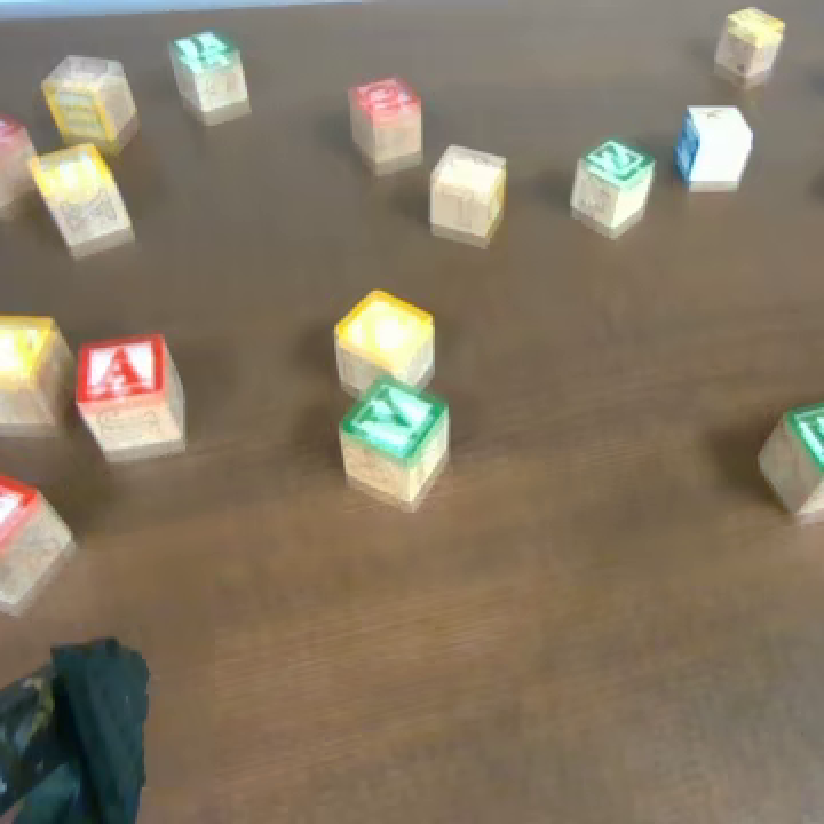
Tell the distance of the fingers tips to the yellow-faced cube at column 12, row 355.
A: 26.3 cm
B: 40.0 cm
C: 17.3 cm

A: 26.3 cm

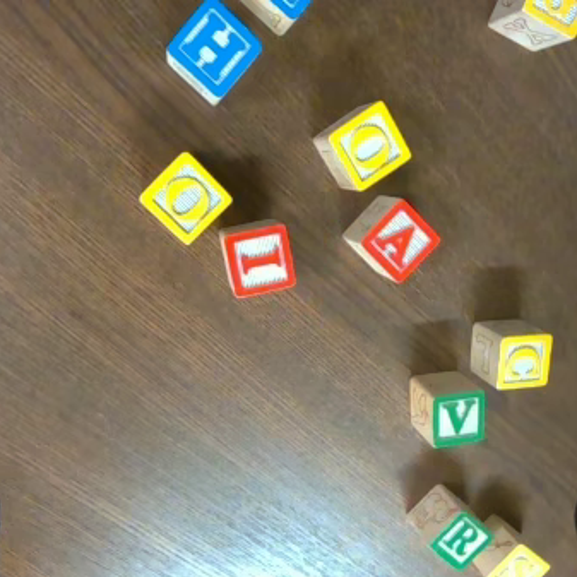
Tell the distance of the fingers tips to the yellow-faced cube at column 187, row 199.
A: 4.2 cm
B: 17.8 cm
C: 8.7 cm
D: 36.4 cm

B: 17.8 cm

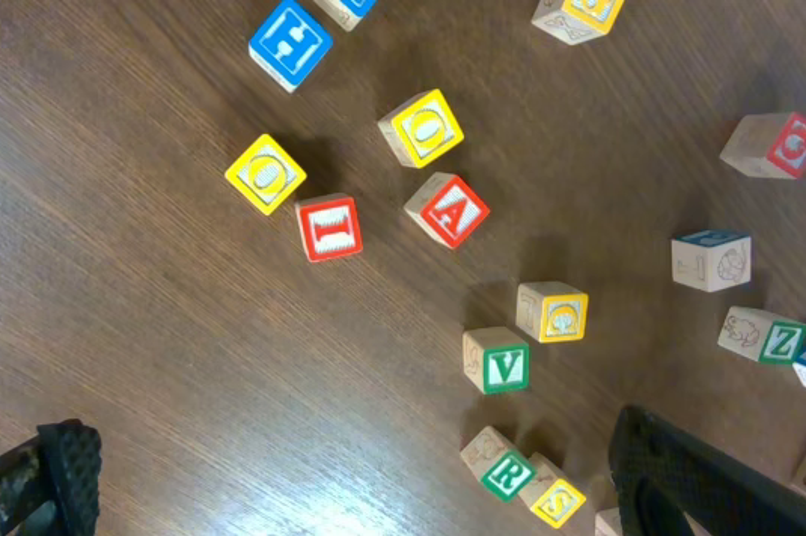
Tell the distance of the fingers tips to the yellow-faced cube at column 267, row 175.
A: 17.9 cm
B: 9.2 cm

A: 17.9 cm

